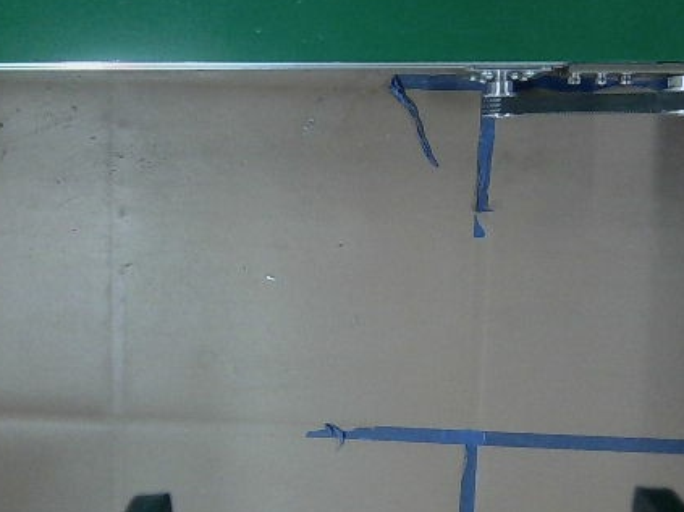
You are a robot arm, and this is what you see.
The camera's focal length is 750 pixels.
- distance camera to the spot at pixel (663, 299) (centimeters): 49.8
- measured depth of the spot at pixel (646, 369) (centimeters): 50.5
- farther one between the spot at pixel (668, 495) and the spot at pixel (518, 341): spot at pixel (518, 341)
